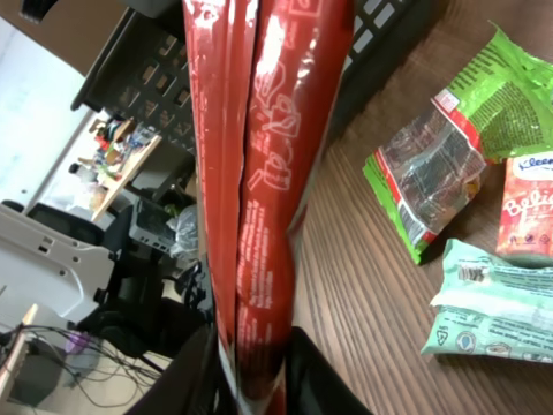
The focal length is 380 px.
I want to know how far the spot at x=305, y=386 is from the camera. around 6.6 centimetres
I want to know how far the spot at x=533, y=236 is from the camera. around 22.9 centimetres
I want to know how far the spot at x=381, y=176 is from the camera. around 36.7 centimetres
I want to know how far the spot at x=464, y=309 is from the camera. around 23.8 centimetres
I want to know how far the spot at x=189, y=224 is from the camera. around 233.9 centimetres
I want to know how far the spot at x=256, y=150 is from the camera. around 6.4 centimetres
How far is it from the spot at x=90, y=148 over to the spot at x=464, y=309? around 247.7 centimetres
